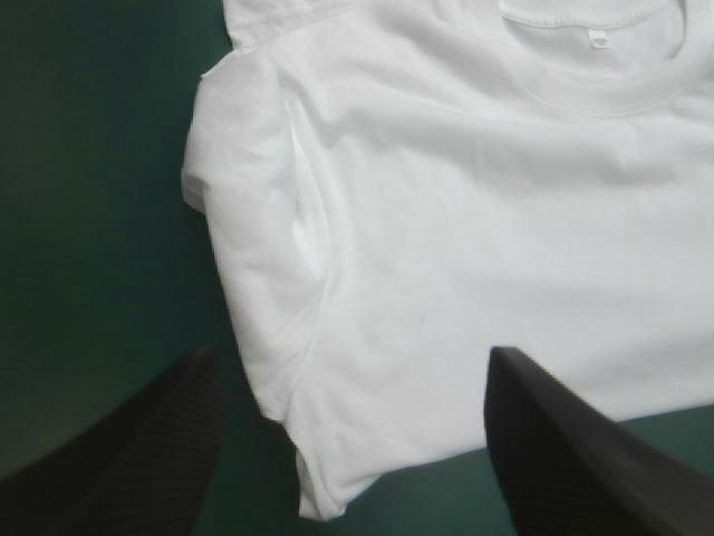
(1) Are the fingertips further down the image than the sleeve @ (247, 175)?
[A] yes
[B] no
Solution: A
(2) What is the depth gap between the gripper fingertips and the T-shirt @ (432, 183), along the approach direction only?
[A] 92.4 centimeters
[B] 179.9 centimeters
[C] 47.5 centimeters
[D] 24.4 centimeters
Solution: D
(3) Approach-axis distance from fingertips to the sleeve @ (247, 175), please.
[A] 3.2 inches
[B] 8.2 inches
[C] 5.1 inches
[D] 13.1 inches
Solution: B
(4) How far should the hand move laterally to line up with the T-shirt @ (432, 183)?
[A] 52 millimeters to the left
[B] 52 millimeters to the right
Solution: B
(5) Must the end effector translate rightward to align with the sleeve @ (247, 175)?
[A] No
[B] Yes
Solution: A
